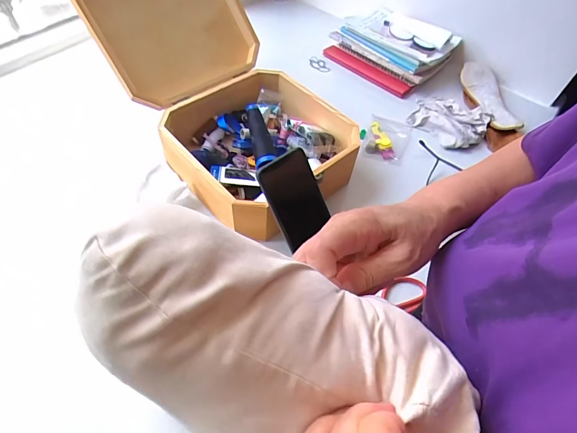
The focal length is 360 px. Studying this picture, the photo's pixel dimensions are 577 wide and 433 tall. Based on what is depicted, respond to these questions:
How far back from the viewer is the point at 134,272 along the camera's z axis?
14.5cm

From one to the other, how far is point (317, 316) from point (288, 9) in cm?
109.4

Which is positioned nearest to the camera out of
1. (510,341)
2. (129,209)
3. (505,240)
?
(510,341)

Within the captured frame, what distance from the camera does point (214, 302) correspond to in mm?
153

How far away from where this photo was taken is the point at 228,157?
59.9 cm

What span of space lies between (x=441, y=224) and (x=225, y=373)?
0.202m

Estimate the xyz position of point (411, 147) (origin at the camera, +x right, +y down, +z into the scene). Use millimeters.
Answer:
(228, -127, 671)

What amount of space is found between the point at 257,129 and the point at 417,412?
0.471 meters

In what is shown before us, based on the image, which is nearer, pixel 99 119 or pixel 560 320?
pixel 560 320

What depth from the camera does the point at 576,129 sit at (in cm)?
28.1

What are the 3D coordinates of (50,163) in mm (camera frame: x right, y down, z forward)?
(-375, -84, 574)

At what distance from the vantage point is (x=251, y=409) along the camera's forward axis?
159 millimetres

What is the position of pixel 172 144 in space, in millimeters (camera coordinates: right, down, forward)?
(-167, -103, 521)

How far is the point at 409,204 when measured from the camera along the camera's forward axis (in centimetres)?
28.6

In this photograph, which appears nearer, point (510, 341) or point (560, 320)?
point (560, 320)

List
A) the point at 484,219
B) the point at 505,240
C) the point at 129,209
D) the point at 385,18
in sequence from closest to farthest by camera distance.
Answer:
the point at 505,240 → the point at 484,219 → the point at 129,209 → the point at 385,18

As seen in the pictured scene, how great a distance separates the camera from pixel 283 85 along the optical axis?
2.062ft

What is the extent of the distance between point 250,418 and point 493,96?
84.9 cm

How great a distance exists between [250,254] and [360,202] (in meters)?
0.479

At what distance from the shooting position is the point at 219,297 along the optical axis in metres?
0.154

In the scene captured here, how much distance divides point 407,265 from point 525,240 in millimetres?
72

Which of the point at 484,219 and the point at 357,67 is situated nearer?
the point at 484,219

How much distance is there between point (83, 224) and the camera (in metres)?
0.590
